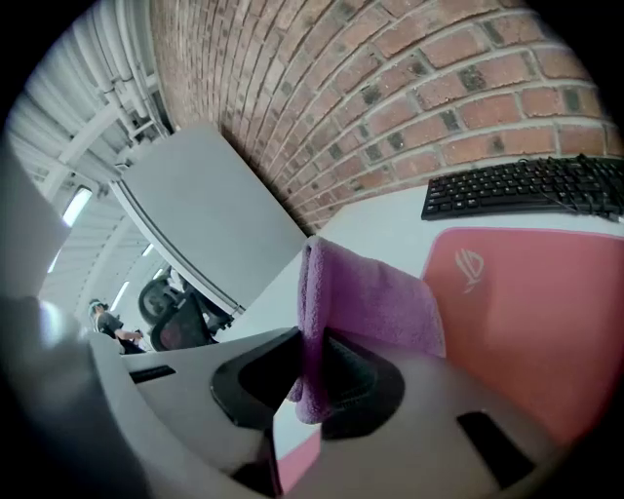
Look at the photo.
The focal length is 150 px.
Euclidean the cloth seen at (365,293)–the surface at (417,326) (cm):
6.2
measured depth of the cloth seen at (365,293) (cm):
11.1
sensor-to-surface at (340,223) distance (cm):
40.9
depth reading for the surface at (416,177) (cm):
27.6
which nearer the surface at (422,251) or the surface at (380,214):
surface at (422,251)
the surface at (181,264) distance to camera (cm):
47.9
lens-to-surface at (417,326) distance (cm):
10.8
distance from the surface at (380,214) to the surface at (340,223) (cm):
12.8
